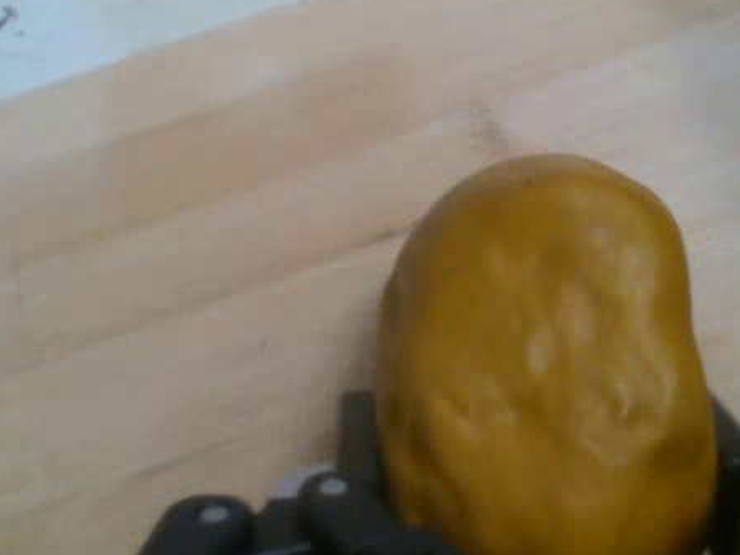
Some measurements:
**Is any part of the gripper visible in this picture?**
Yes, some dark parts of it show along the bottom edge.

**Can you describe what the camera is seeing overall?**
A smooth, lumpy, yellow-brown object that looks like a potato fills much of the lower right, close to the camera. Black gripper parts with small grey round details show around it at the bottom. Behind it is a pale wooden surface, with a whitish area in the top left corner.

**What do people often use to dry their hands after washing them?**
A towel

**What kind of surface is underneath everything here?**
It is a light-coloured wooden surface, with visible grain and joins between the strips.

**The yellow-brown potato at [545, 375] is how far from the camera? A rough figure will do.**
15 centimeters

